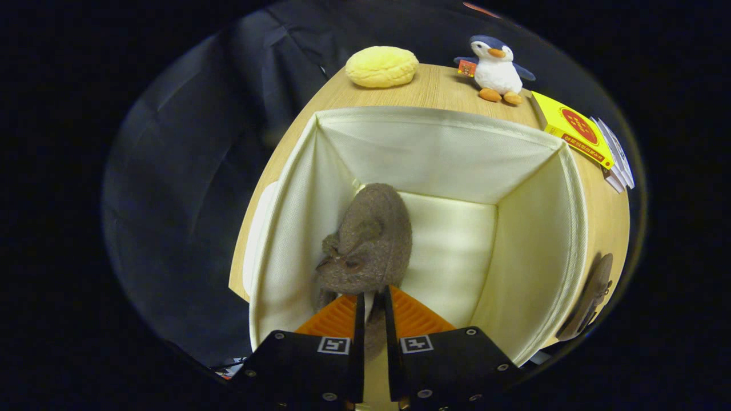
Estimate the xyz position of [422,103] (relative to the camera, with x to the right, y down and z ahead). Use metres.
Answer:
(0.104, -0.257, 0.312)

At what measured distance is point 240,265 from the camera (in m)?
0.288

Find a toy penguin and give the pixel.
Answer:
(495,69)

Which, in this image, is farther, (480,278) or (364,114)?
(480,278)

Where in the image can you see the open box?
(571, 229)

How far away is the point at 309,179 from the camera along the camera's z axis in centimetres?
13.2

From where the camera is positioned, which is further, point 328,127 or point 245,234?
point 245,234

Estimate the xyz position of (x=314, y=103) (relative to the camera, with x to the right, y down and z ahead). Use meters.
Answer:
(-0.141, -0.314, 0.378)

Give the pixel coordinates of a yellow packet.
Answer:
[574,134]

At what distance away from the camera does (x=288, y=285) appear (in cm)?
12.0

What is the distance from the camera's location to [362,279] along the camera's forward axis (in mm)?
136

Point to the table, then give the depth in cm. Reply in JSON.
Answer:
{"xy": [440, 85], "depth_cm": 32.1}

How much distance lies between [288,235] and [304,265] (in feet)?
0.122

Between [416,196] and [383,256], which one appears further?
[416,196]

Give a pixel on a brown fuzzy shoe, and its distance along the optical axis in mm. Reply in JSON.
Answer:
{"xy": [368, 245], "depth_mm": 151}

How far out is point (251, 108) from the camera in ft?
1.710

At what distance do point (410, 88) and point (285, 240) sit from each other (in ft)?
1.423

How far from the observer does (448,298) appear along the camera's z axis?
204 millimetres

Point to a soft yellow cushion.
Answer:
(382, 67)

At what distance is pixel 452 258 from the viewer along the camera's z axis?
0.708 feet

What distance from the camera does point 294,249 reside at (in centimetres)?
12.5

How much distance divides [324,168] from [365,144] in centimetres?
4.2
